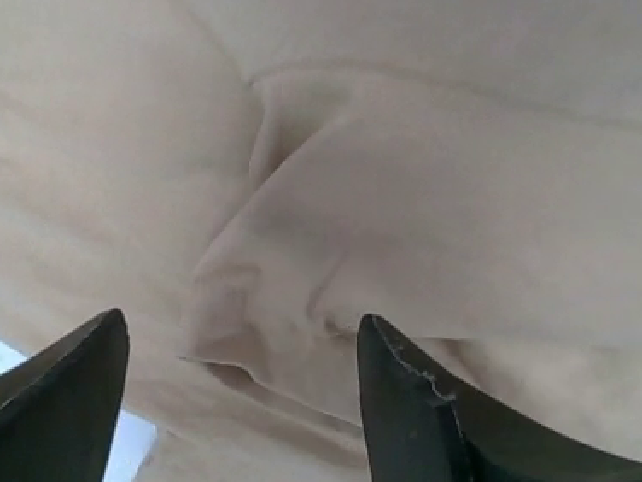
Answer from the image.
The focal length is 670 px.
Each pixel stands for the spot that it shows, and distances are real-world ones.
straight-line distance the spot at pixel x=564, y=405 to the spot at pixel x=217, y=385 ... 116mm.
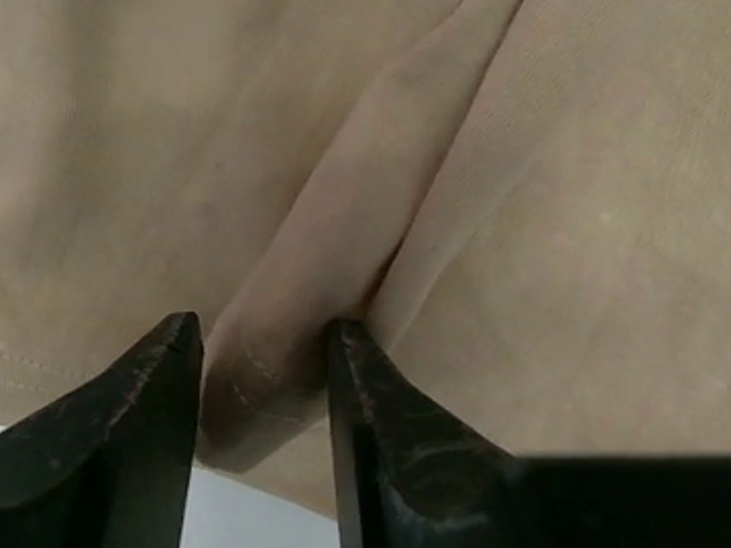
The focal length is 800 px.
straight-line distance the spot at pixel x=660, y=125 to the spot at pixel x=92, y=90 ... 108mm.
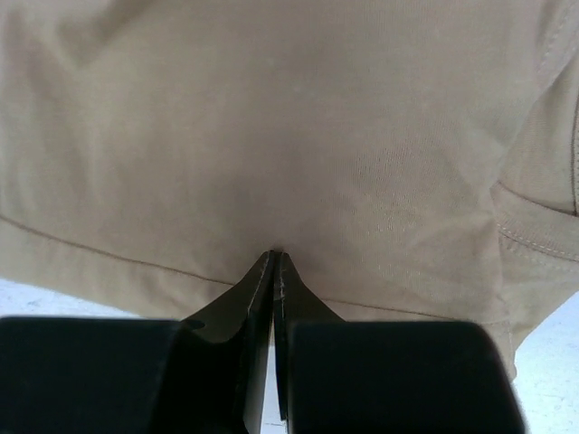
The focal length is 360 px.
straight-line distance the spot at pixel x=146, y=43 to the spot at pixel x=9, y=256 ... 129mm.
